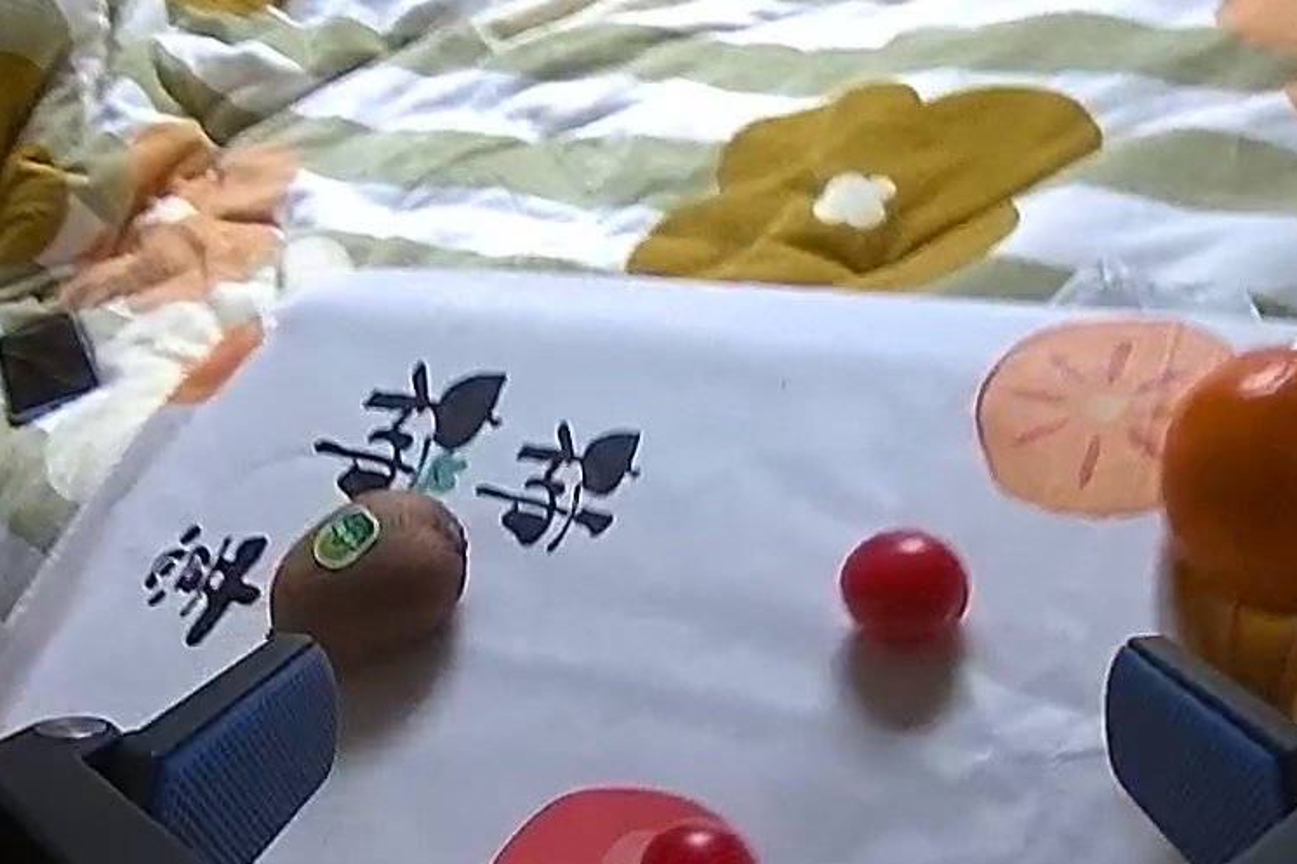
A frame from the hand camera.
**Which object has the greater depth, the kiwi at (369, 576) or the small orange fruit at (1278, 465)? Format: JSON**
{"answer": "kiwi"}

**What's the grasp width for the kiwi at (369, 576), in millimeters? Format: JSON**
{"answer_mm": 45}

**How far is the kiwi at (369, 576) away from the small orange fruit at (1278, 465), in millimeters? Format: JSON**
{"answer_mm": 246}

